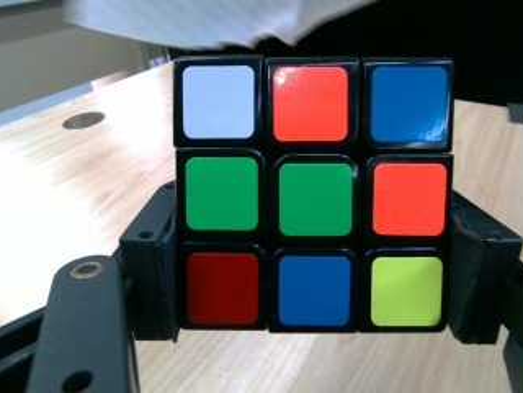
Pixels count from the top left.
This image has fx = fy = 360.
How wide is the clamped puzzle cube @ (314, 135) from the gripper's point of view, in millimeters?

58 mm

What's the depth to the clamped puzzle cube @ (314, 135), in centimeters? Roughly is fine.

7 cm

